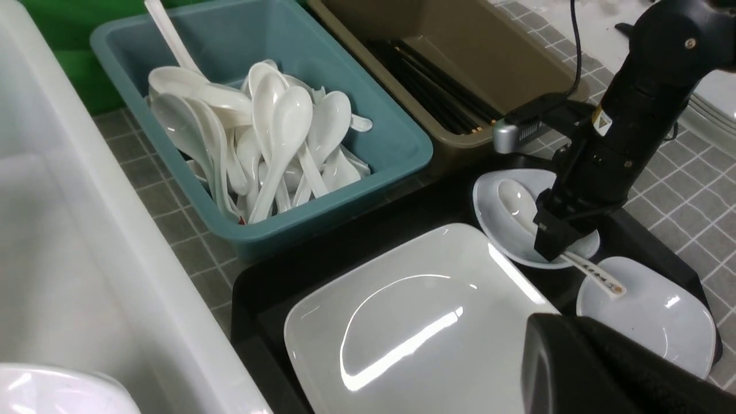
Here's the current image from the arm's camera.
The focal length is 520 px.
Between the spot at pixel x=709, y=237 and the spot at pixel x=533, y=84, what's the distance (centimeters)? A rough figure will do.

Around 27 cm.

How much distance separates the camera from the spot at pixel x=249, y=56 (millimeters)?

About 630 mm.

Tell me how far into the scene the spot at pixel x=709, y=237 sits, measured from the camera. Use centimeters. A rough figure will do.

That's 61 cm.

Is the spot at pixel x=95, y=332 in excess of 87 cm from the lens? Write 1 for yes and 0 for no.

0

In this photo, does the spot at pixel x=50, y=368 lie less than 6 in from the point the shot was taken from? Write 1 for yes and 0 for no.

0

